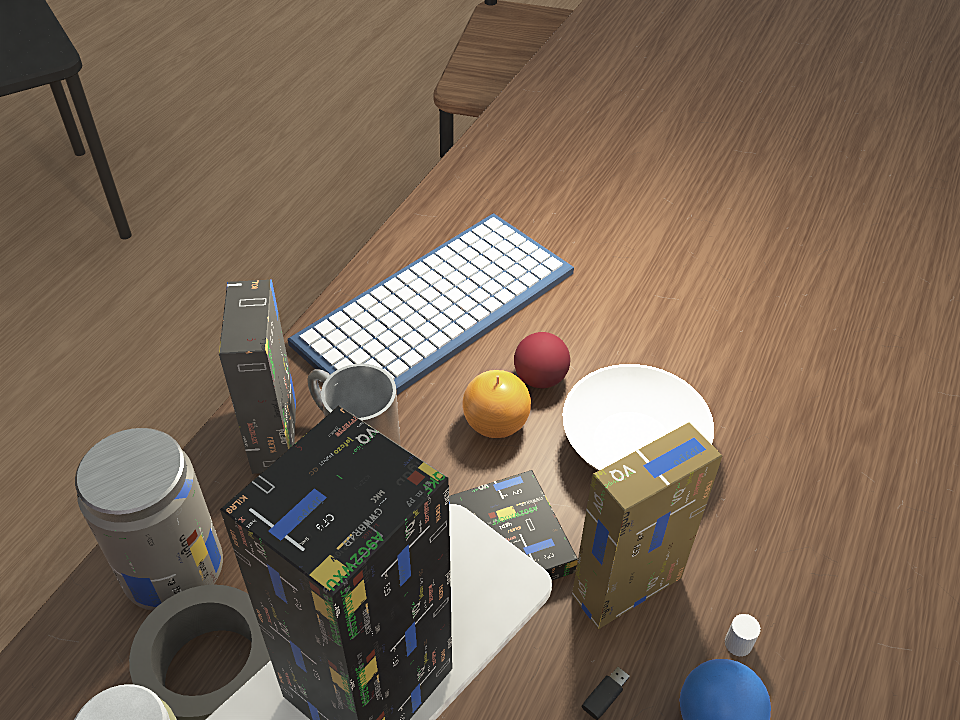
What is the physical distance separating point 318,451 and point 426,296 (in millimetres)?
633

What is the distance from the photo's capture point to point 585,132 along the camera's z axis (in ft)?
4.202

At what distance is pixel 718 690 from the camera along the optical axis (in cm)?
70.3

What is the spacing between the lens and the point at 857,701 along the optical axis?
765mm

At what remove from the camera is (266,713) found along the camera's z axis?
21.08 inches

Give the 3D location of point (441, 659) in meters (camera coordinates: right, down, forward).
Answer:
(-0.021, 0.164, 0.528)

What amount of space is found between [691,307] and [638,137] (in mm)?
319

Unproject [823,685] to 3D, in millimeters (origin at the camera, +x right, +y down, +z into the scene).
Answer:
(276, 261, 774)

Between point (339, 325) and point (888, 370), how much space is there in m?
0.575

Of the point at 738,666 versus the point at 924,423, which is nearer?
the point at 738,666

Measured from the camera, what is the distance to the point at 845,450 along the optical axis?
3.058ft

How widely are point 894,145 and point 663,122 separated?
0.303 meters

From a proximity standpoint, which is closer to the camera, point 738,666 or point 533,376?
point 738,666

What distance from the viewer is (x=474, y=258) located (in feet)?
3.575

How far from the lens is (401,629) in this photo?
17.89 inches

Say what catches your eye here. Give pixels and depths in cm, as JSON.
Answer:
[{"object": "bowl", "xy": [629, 411], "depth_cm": 95.5}, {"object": "plug", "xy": [605, 693], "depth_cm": 75.8}]

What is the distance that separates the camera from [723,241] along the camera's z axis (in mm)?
1136

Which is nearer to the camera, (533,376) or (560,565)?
(560,565)
